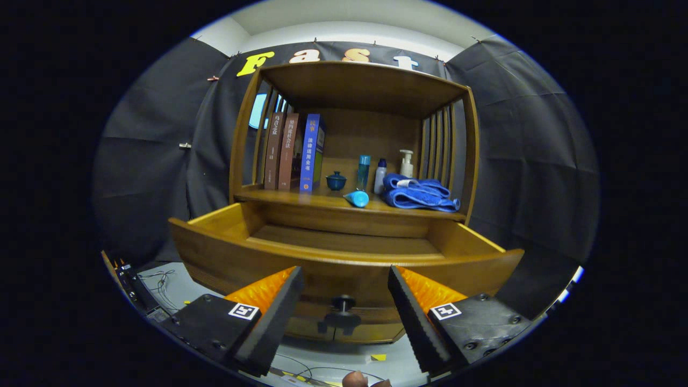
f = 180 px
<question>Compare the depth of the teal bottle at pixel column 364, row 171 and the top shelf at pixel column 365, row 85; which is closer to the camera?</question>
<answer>The top shelf.</answer>
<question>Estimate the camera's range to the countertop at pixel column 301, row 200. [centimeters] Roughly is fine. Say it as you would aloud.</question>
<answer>Thirty-four centimetres.</answer>
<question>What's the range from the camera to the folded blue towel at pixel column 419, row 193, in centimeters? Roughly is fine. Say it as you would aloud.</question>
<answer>Thirty-four centimetres.</answer>
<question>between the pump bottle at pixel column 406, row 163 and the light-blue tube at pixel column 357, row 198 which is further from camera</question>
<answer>The pump bottle.</answer>
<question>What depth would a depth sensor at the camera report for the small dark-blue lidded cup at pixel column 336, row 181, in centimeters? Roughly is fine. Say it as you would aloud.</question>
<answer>Fifty centimetres.</answer>
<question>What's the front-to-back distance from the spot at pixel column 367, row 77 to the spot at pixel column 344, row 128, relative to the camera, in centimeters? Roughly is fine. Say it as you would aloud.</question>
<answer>Twenty-six centimetres.</answer>
